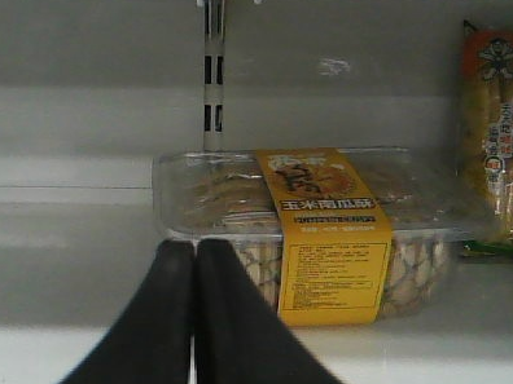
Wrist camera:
Not the length, the width: how wide is the yellow label @ x=337, y=228 in mm? A rough figure will do.

~72 mm

How far is the yellow label @ x=337, y=228 from where the picture was taken in mm? A rough figure will do.

~423 mm

